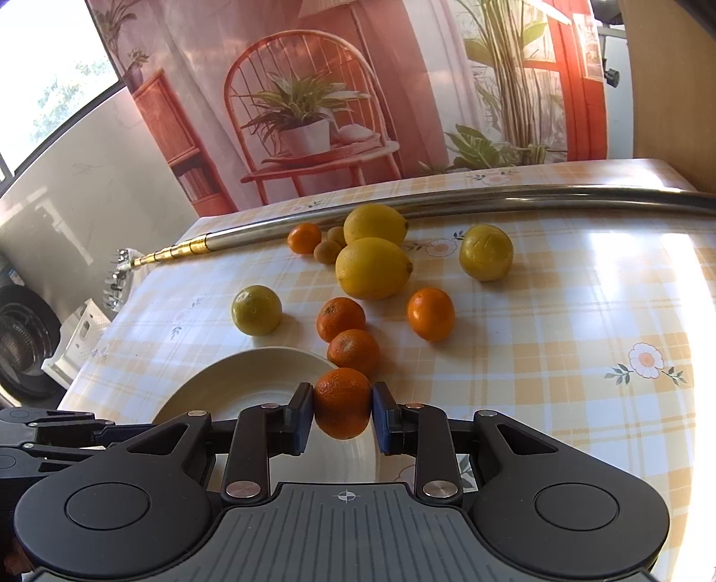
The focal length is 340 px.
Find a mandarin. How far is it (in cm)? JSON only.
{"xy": [342, 401], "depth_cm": 12.4}
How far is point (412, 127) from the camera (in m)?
0.67
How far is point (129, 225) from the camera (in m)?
1.16
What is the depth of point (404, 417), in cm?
10.0
